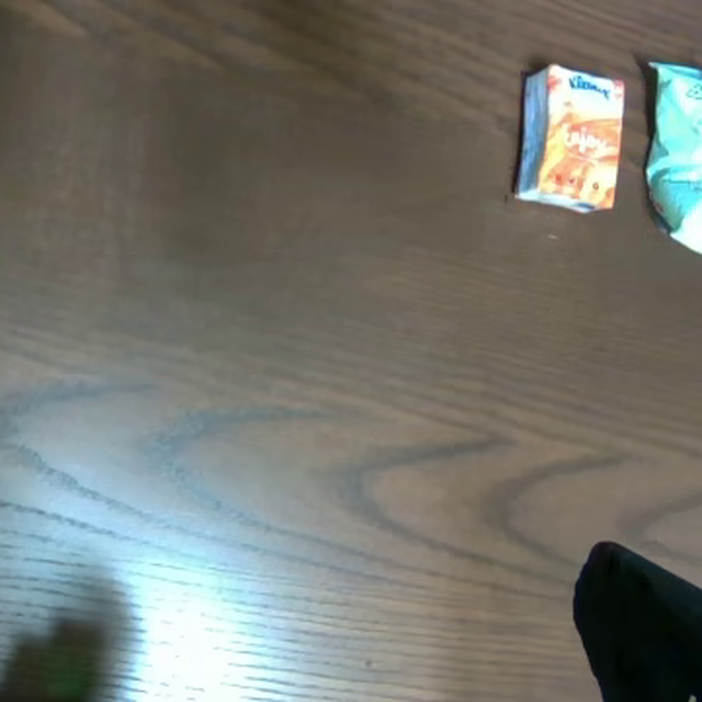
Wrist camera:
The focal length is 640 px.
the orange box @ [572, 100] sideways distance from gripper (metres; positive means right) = +0.167
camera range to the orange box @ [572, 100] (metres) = 0.351
